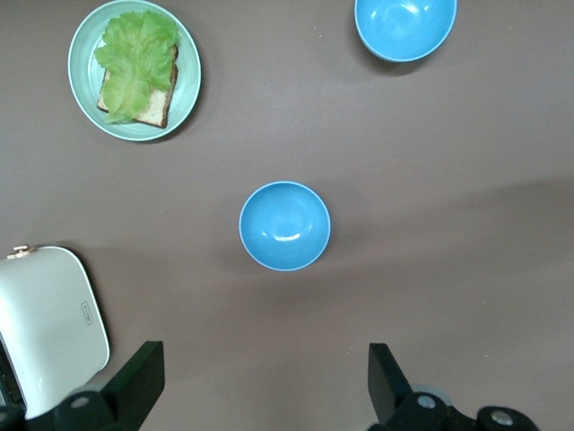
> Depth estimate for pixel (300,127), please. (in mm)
541
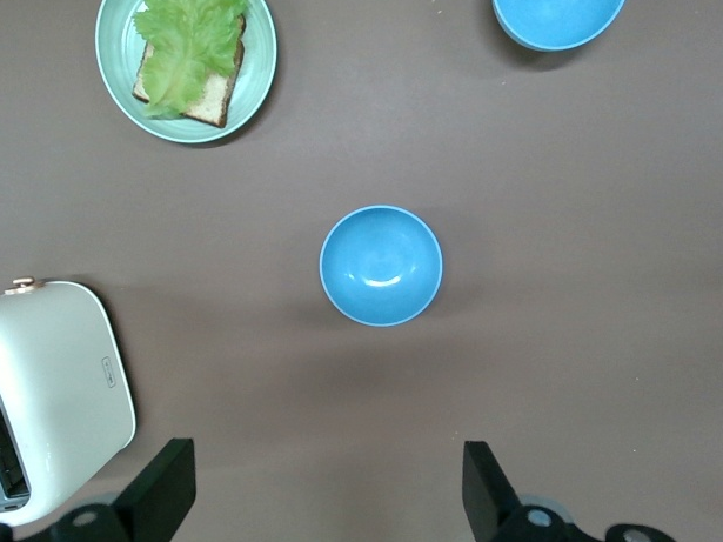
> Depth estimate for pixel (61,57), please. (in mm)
527
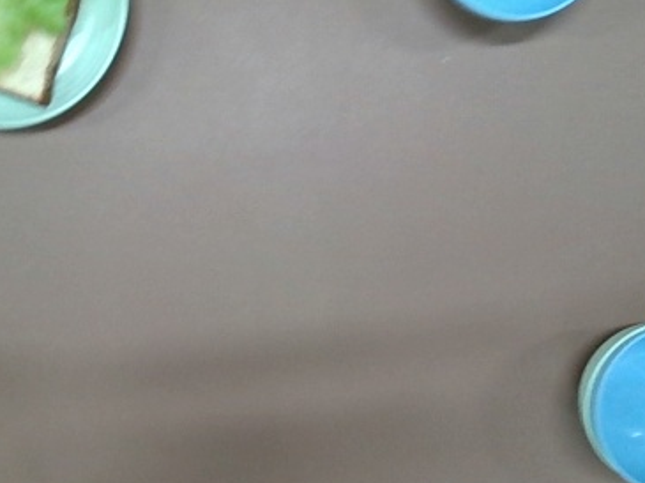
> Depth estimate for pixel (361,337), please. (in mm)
579
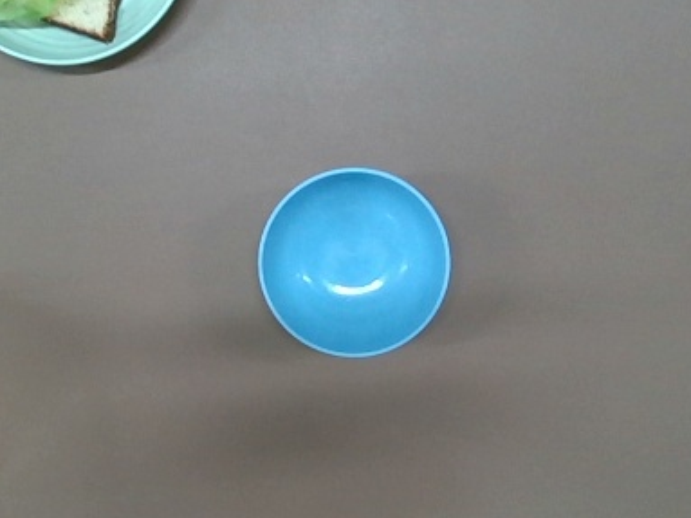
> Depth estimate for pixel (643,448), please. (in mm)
573
